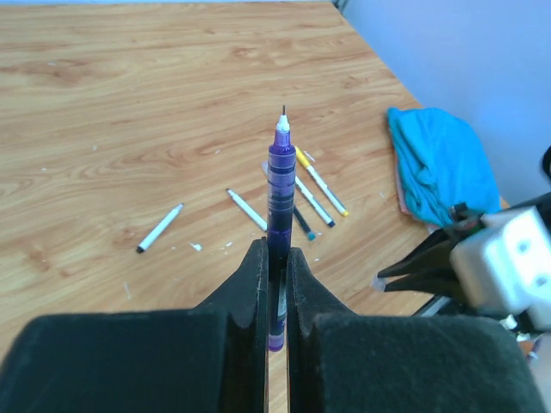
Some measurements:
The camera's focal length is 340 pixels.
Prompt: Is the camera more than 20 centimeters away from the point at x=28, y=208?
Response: Yep

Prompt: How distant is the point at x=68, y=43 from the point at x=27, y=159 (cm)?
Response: 22.4

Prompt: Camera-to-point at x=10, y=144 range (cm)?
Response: 40.7

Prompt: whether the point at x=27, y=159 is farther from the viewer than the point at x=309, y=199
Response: Nope

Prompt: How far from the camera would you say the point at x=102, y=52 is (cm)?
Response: 52.6

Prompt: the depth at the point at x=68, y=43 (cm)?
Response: 51.3

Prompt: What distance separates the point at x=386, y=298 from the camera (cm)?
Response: 48.3

